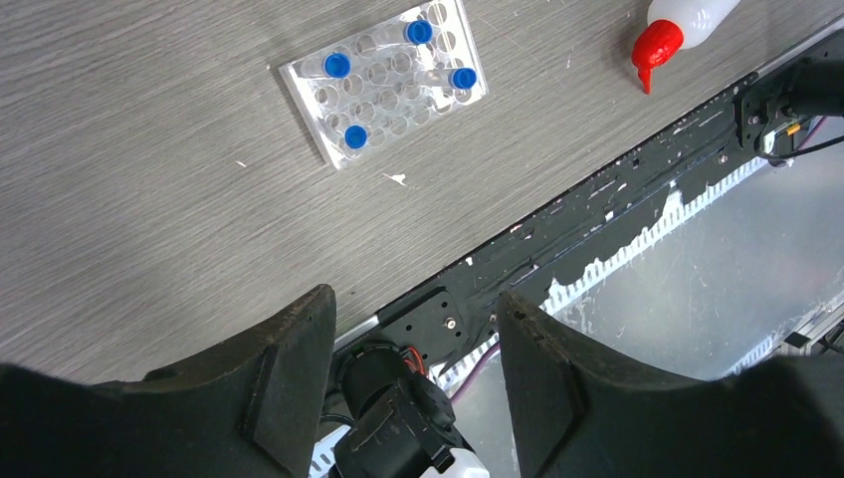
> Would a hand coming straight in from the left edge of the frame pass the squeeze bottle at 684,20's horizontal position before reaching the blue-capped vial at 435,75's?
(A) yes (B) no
(B) no
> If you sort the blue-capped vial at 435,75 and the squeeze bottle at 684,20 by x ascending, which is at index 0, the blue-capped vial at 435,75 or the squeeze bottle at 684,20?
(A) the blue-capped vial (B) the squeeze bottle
(A) the blue-capped vial
